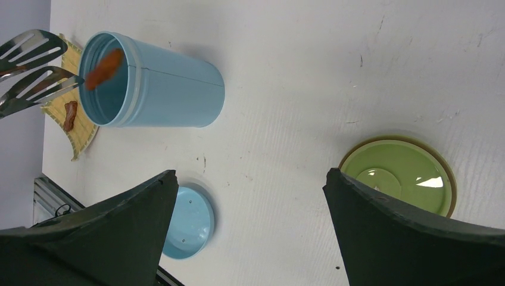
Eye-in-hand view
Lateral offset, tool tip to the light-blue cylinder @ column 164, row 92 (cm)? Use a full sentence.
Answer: Seen from the wrist camera, the light-blue cylinder @ column 164, row 92 is offset from the fingertips by 10.0 centimeters to the left.
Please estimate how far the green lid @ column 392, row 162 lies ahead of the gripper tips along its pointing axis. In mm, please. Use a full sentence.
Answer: The remaining forward travel before the fingers are even with the green lid @ column 392, row 162 is 73 millimeters.
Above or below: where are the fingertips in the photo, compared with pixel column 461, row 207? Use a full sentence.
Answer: The fingertips appear above pixel column 461, row 207 in the photo.
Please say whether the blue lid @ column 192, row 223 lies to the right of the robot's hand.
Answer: No.
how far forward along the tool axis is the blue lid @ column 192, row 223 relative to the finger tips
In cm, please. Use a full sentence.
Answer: To be level with the blue lid @ column 192, row 223, the gripper must still advance 8.9 centimeters.
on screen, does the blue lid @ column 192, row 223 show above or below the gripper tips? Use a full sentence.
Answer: In the 2D image, the blue lid @ column 192, row 223 is below the gripper tips.
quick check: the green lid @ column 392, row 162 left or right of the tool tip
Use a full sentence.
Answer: In this image, the green lid @ column 392, row 162 sits on the gripper's right.
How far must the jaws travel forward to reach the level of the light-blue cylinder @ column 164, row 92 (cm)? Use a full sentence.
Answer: In the pointing direction, the distance still to close between the jaws and the light-blue cylinder @ column 164, row 92 is 15.1 centimeters.
